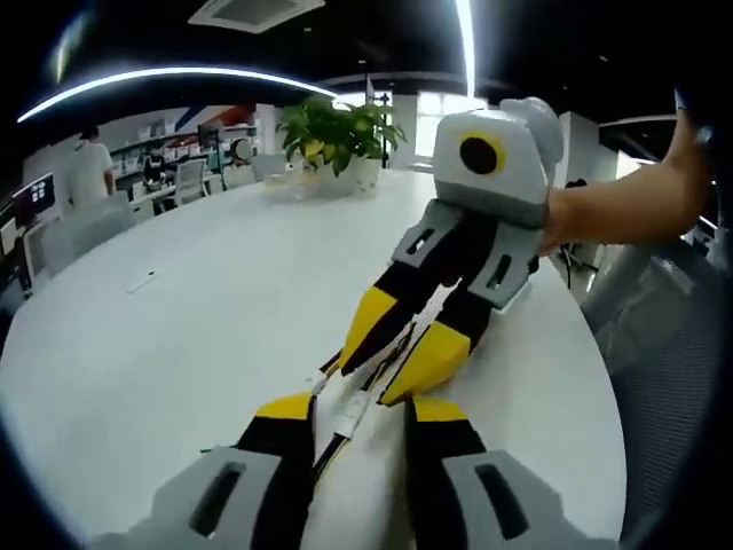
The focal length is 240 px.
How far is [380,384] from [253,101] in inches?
280.98

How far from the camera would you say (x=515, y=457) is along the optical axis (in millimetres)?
96

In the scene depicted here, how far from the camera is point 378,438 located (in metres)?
0.119

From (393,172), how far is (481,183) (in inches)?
58.07

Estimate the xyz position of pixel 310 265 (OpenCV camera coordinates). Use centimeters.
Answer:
(-6.6, -2.5, 29.6)

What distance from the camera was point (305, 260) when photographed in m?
0.308

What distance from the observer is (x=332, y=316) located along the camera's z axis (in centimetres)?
21.3

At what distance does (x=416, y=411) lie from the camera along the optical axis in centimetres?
9.1

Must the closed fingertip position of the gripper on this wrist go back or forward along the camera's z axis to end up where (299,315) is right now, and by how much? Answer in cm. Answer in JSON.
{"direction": "forward", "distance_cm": 8.8}

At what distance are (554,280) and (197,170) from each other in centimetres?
310.9

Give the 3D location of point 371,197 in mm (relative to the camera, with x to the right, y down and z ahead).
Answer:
(23, -251, 665)

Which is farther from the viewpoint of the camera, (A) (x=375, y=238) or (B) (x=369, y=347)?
(A) (x=375, y=238)

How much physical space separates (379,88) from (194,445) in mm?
6623

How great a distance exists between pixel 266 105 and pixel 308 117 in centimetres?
666.5

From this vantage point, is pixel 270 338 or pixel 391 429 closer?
pixel 391 429

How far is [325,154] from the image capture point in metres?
0.554

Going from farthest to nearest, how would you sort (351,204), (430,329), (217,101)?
(217,101) > (351,204) > (430,329)

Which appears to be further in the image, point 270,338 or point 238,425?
point 270,338

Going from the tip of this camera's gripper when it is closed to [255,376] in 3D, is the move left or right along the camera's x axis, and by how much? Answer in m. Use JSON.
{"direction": "left", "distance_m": 0.074}

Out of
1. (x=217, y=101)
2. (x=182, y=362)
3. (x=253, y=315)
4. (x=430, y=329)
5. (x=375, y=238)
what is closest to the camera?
(x=430, y=329)

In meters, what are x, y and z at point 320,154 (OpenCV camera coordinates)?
(-0.115, -0.344, 0.564)

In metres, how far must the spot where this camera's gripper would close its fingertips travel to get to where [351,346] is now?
0.018

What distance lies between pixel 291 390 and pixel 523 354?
0.620 feet

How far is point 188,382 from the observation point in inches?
5.33

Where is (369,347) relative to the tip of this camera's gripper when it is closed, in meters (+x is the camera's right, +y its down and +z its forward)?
(0.006, -0.017, 0.003)

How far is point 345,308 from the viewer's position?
0.732 ft

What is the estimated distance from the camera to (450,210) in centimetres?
15.4
